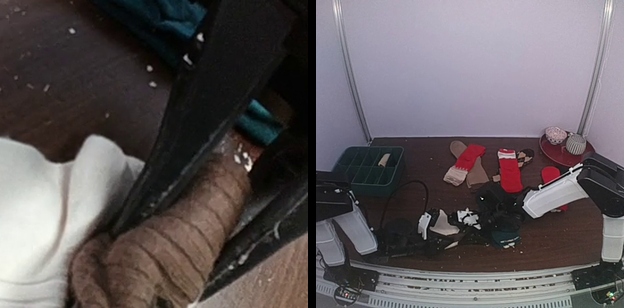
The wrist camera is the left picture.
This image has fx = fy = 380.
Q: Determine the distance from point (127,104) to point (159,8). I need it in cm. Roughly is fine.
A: Just about 6 centimetres.
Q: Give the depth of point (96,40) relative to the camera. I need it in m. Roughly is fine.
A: I'd say 0.17 metres.
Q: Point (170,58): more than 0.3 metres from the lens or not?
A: No
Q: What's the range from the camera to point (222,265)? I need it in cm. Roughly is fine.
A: About 10 centimetres from the camera.
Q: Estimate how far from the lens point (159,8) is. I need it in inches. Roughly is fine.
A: About 7 inches.
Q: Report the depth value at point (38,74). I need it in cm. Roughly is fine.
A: About 14 centimetres.
